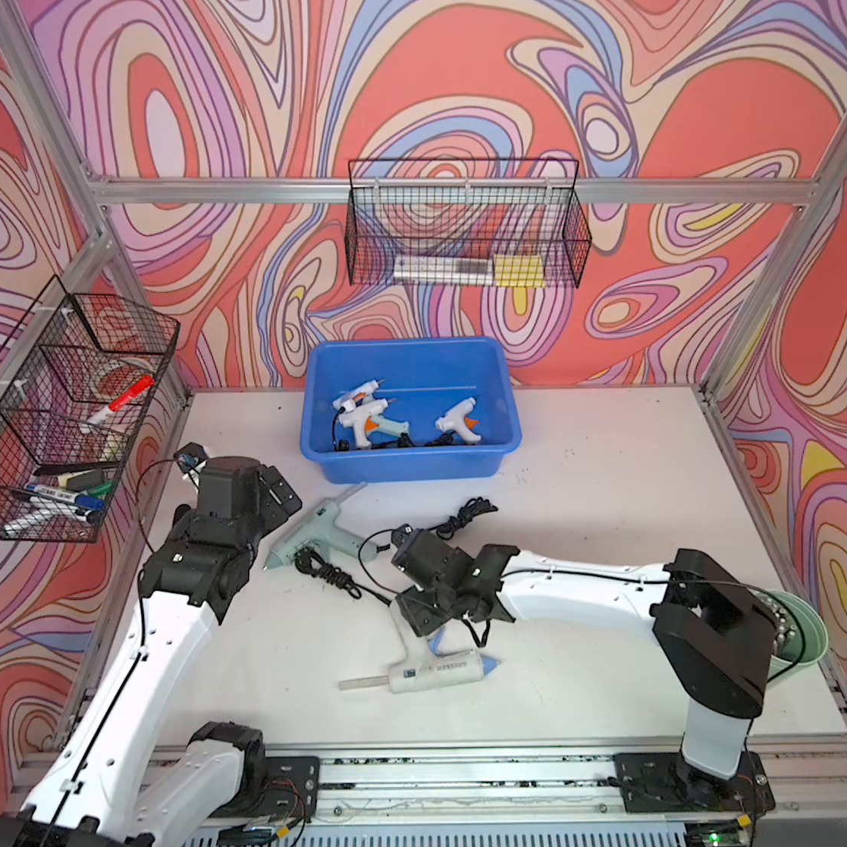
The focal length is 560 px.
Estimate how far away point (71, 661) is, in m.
0.877
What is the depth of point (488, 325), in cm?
115.3
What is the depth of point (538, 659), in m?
0.861
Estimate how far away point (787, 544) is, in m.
1.028
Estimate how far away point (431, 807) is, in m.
0.738
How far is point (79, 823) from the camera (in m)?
0.382
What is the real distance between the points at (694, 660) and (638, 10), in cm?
82.9
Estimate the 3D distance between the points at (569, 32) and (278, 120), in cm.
44.1
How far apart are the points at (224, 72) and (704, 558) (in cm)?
89.0
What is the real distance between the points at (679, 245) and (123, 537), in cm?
115.9
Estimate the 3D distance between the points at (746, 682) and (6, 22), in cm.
112.8
